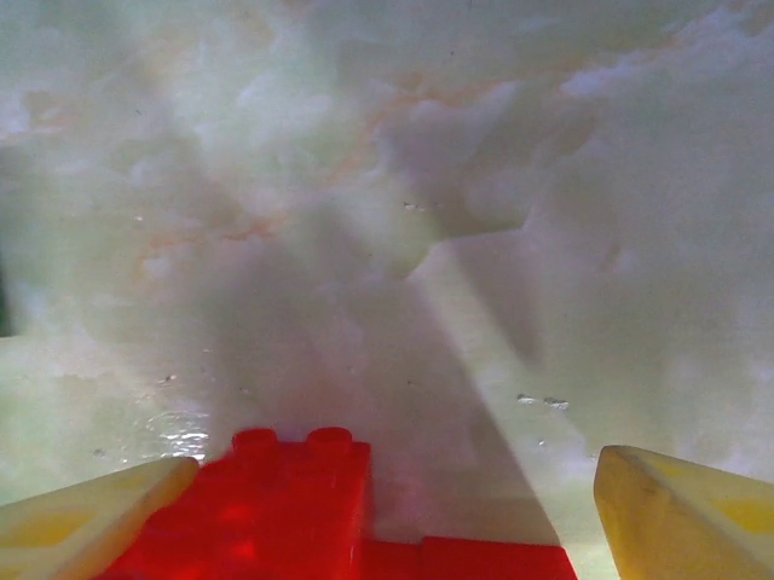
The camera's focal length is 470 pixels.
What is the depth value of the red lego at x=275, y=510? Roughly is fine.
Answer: 3 inches.
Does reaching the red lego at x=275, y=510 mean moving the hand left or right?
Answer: Left.
